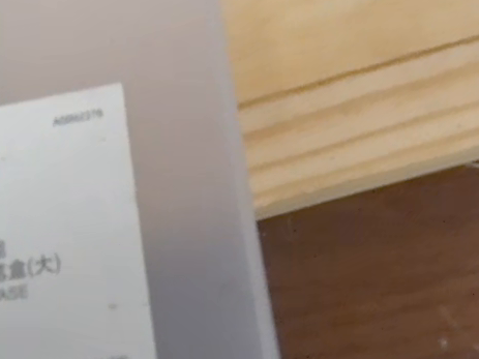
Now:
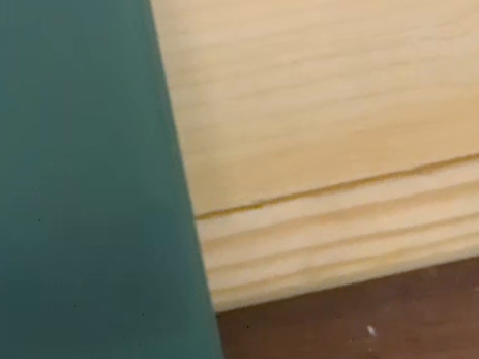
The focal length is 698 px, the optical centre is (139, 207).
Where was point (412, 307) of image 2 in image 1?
hidden
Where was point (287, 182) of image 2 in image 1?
out of view
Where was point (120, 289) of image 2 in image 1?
out of view
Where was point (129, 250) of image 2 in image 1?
out of view
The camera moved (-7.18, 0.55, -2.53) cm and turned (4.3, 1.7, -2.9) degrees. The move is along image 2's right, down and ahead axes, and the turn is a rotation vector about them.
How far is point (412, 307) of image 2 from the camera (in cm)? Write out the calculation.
Same point in image 1: hidden, so can't triangulate
Estimated depth ≈ 17.5 cm
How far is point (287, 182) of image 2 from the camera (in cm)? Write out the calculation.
Same point in image 1: out of view, so can't triangulate
Estimated depth ≈ 16.8 cm
